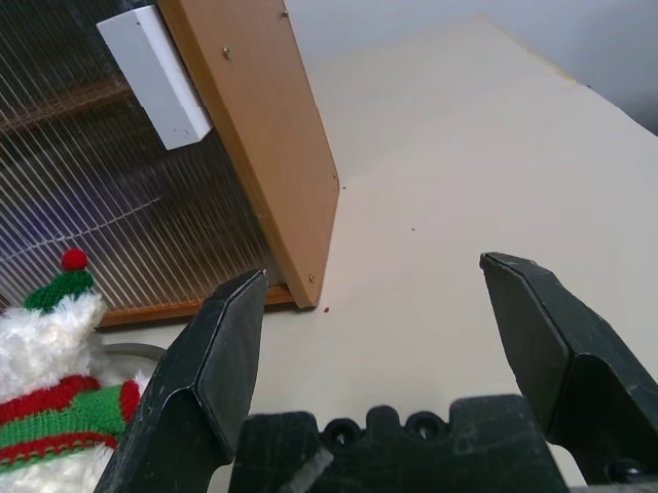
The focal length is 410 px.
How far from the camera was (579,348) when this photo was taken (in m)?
0.064

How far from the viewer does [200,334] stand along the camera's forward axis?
75 millimetres

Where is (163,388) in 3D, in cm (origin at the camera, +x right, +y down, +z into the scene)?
(-2.6, 2.3, 6.4)

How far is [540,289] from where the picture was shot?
78 mm

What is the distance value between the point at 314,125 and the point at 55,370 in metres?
0.237

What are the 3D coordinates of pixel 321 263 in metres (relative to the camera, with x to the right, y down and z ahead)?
(-0.002, 0.011, 0.263)

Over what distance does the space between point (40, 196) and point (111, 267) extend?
0.182ft

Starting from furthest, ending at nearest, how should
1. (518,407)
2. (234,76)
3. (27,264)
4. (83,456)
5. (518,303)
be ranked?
(27,264) → (234,76) → (83,456) → (518,303) → (518,407)

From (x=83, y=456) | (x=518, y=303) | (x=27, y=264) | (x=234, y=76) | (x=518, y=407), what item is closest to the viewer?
(x=518, y=407)

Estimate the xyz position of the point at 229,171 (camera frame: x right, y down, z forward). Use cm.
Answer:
(-4.6, -3.7, 19.6)

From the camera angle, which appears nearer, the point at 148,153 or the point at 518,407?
the point at 518,407

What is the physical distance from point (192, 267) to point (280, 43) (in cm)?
15.7

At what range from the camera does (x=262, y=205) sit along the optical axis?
203mm

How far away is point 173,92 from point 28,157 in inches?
3.94

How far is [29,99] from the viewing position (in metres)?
0.183

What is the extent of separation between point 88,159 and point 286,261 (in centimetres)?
11.3

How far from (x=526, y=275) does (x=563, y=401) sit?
2.5cm

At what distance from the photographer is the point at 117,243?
23.4cm

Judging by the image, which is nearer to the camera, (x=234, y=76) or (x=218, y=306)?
(x=218, y=306)

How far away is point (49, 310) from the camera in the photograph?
166 millimetres

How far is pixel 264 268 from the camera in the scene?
235 mm

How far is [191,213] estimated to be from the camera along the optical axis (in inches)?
8.54

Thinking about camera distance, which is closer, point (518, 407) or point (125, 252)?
point (518, 407)
